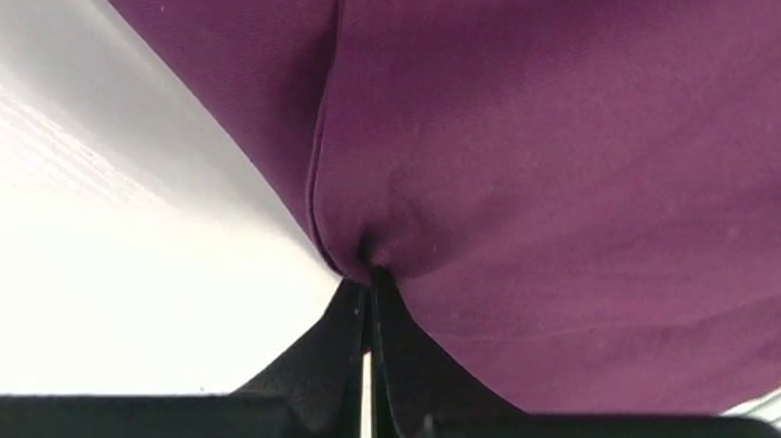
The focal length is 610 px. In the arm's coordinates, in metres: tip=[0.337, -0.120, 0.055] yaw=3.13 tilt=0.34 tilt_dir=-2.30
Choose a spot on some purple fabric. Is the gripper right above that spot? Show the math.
Purple fabric: pixel (537, 66)
Where the gripper would land: (361, 265)
Gap right in the picture ≈ 0.039 m
Gap up in the picture ≈ 0.050 m
Picture right, in the arm's axes = (cos(yaw), sin(yaw)) = (cos(3.13), sin(3.13)) = (-1.000, 0.012)
Picture up, in the arm's axes = (-sin(yaw), cos(yaw)) = (-0.012, -1.000)
Move = gap right × picture right + gap up × picture up = 0.039 × (-1.000, 0.012) + 0.050 × (-0.012, -1.000) = (-0.040, -0.050) m
Target = tip + move = (0.337, -0.120) + (-0.040, -0.050) = (0.297, -0.170) m
Distance to move = √((-0.040)² + (-0.050)²) = 0.064 m
Lined up (within 0.02 m)? 0.064 ≥ 0.02, so no
